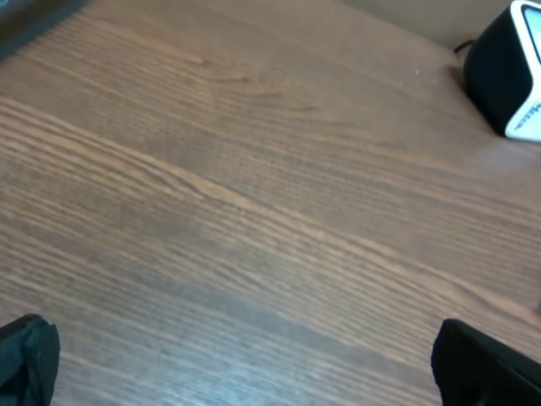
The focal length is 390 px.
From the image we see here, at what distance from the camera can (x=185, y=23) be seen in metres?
0.338

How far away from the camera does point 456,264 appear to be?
0.902 ft

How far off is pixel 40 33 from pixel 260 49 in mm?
182

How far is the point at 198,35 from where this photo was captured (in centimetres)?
33.5

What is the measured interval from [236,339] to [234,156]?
0.397 feet

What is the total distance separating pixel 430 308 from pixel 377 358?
56mm

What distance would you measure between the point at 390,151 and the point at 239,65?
146 millimetres

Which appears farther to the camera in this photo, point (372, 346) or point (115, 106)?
point (115, 106)

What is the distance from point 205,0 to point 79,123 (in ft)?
0.723

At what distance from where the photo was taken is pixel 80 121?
22.8 cm

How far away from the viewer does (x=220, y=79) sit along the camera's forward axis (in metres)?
0.305

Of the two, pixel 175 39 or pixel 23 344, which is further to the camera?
pixel 175 39

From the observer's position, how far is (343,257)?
241 mm

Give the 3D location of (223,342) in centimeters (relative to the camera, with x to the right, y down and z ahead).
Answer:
(-2.2, 6.5, 18.1)

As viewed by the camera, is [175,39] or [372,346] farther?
[175,39]

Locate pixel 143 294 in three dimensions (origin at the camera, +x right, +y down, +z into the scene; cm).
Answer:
(-6.0, 4.3, 18.0)

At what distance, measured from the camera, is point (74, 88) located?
0.243 metres

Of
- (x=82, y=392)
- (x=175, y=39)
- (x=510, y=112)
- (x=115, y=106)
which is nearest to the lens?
(x=82, y=392)

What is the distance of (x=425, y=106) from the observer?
40.5 cm

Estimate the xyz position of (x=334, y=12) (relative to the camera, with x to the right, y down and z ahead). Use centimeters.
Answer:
(7.5, -22.8, 47.0)

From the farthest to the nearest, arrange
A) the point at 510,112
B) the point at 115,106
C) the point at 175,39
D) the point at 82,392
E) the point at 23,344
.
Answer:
1. the point at 510,112
2. the point at 175,39
3. the point at 115,106
4. the point at 82,392
5. the point at 23,344

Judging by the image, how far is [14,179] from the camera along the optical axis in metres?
0.189

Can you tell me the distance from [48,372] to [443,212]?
0.934 feet
